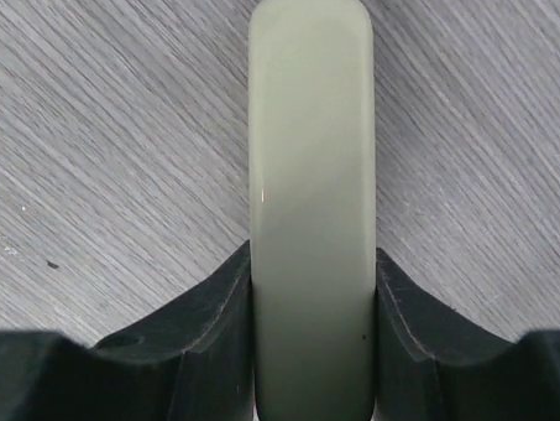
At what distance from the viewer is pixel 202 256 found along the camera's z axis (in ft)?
0.552

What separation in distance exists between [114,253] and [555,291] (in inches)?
6.07

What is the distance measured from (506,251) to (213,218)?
0.327ft

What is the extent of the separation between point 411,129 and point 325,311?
2.78 inches

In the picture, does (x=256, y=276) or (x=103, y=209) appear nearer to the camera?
(x=256, y=276)

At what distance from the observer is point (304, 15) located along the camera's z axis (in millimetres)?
99

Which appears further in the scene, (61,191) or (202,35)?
(61,191)

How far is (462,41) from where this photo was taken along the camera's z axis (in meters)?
0.136

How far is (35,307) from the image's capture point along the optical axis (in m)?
0.181

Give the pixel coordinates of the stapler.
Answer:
(310, 208)

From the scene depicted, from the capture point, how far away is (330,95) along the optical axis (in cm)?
9.9

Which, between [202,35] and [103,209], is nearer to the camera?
[202,35]

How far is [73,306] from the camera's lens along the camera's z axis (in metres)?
0.179

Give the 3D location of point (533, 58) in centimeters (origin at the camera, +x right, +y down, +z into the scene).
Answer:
(7.5, -4.5, 13.6)

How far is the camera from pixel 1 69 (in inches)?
5.90

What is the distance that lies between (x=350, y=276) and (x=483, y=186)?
7.4cm

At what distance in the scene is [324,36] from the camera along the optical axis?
0.099 metres

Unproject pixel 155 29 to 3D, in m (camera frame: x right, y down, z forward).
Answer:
(-0.036, -0.053, 0.142)
